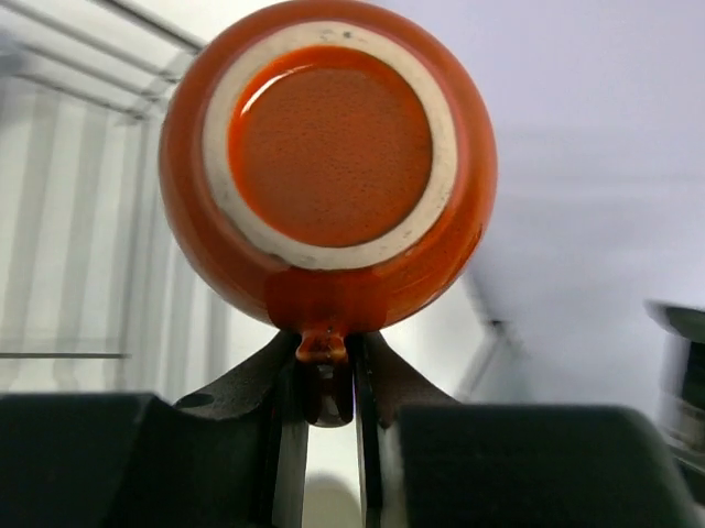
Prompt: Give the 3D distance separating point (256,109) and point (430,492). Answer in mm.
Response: Approximately 81 millimetres

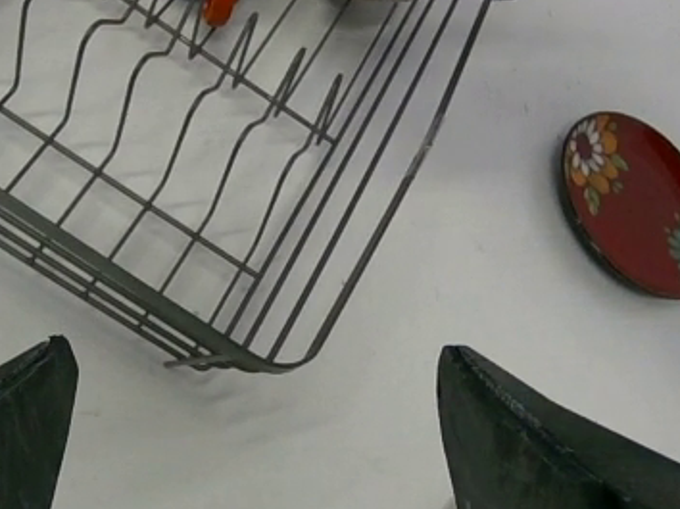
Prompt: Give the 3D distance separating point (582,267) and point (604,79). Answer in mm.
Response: Approximately 200 millimetres

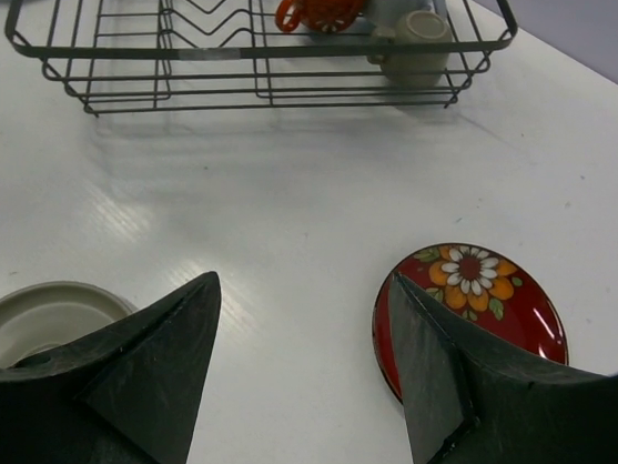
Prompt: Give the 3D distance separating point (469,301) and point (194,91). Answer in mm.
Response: Approximately 334 millimetres

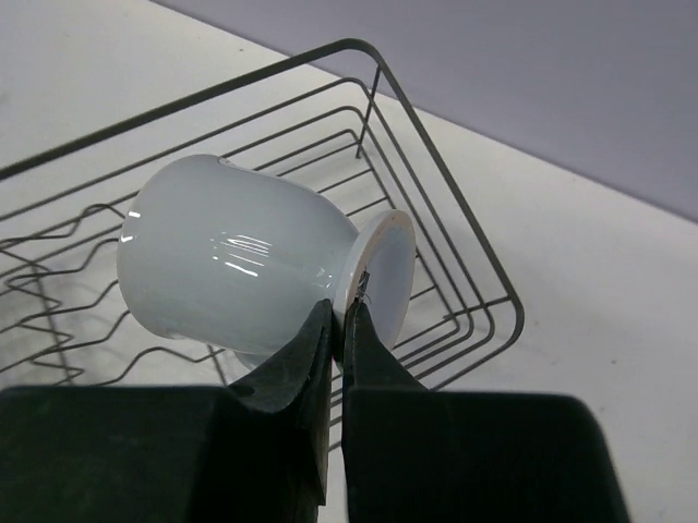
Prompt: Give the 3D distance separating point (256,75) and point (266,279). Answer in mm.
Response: Approximately 213 millimetres

